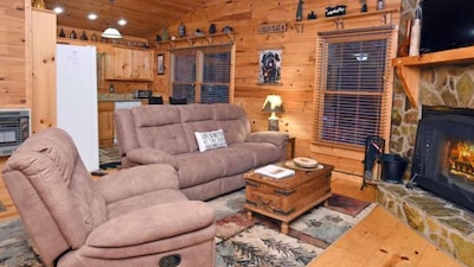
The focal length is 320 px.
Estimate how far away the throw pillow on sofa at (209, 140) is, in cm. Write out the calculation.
Endpoints: (196, 142), (225, 136)
Physical size: about 35.7 cm
Apparent size = sqrt((225 - 196)^2 + (142 - 136)^2) = 30 px
Depth = focal length * physical size / apparent size = 320 * 35.7 / 30 = 380.8 cm
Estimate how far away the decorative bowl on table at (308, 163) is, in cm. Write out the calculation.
Endpoints: (292, 162), (320, 164)
Physical size: about 27.3 cm
Apparent size = sqrt((320 - 292)^2 + (164 - 162)^2) = 28 px
Depth = focal length * physical size / apparent size = 320 * 27.3 / 28 = 312.0 cm
